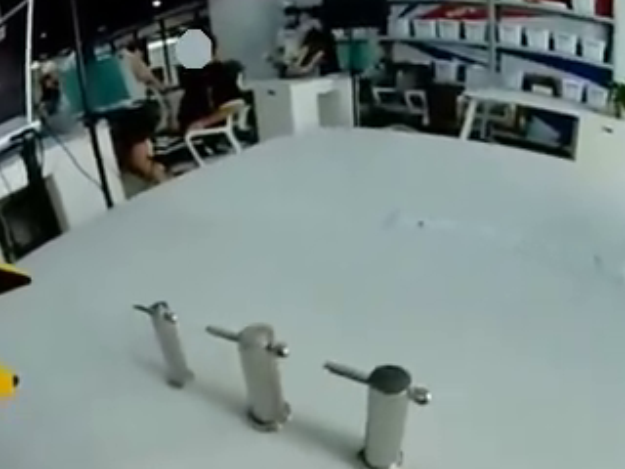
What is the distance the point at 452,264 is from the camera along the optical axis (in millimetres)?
398

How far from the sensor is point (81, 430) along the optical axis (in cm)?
21.8

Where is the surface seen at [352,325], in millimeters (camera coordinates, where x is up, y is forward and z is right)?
(-70, 315, 32)

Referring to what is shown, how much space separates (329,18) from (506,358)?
4203 mm

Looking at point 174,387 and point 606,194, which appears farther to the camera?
point 606,194

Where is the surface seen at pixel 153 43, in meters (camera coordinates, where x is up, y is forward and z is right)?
(2.610, 4.761, -1.973)

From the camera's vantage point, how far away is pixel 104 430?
22.0 centimetres

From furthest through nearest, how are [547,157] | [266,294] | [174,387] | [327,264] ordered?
[547,157] > [327,264] > [266,294] > [174,387]

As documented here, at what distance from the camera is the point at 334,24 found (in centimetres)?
379.6

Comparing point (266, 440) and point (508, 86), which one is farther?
point (508, 86)

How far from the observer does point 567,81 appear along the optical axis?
4145mm

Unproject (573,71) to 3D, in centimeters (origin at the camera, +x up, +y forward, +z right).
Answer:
(217.6, 406.8, 317.4)

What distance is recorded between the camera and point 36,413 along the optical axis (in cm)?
23.1

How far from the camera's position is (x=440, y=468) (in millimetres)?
192

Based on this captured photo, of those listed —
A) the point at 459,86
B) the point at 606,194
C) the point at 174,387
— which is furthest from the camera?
the point at 459,86

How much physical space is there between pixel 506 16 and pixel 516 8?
18.7 cm

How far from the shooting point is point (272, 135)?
3628 millimetres

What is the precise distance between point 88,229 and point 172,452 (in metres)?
0.46

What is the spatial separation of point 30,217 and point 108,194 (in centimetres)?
69.1

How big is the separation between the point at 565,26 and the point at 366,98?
9.277 ft

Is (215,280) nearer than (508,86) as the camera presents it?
Yes

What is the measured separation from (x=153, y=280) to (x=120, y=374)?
143mm

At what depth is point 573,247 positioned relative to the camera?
43.5cm
